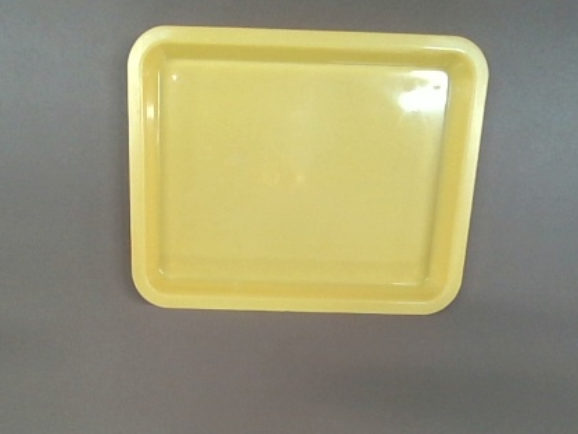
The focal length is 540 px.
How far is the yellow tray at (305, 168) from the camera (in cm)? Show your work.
True size ≈ 33.3 cm
Edge pixels: (129, 166), (475, 175)
Size in the image = √((475 - 129)² + (175 - 166)²) = 346 px
Distance = focal length × true size / size in the image = 540 × 33.3 / 346 = 52.0 cm
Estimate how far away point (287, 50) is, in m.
0.494
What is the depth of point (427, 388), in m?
0.595
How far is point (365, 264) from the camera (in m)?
0.563
